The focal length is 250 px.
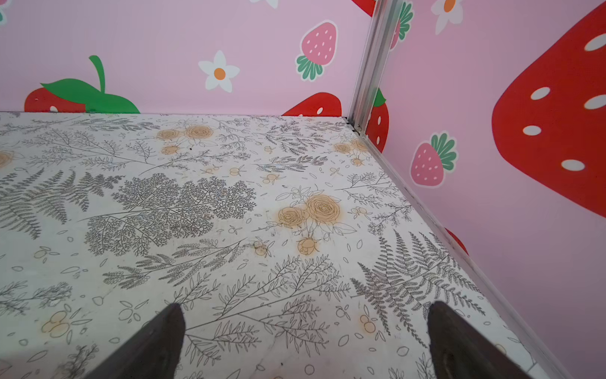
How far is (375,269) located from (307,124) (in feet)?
0.923

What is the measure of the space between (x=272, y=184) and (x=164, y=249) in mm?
131

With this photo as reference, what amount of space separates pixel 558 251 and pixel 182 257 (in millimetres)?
341

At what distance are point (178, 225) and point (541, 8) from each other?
39.5cm

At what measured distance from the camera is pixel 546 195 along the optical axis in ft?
0.769

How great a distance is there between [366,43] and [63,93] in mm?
502

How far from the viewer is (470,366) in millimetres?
73

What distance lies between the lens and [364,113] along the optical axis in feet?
1.688

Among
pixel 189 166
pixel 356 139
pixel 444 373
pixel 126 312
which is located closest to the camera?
pixel 444 373

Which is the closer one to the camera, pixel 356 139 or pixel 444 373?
pixel 444 373

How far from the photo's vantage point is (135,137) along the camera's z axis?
34.2cm

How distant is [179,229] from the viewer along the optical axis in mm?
244

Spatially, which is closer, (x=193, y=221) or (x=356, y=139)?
(x=193, y=221)

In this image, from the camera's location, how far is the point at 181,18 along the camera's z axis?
361mm

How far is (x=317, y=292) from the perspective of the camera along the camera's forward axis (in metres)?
0.218

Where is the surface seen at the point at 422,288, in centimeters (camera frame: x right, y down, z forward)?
(11.1, 8.5, 23.5)

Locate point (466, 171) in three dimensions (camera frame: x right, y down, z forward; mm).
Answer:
(207, -22, 313)

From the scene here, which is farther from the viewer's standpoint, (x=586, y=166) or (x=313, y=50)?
(x=313, y=50)

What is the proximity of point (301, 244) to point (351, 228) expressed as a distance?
0.200ft

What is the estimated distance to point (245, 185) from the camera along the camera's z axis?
30.4 centimetres

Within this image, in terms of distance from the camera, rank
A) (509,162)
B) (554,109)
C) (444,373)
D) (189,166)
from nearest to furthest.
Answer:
(444,373) < (554,109) < (509,162) < (189,166)

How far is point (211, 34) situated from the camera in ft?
1.252

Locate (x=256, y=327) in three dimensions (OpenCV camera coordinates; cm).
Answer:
(-3.4, 9.5, 19.1)
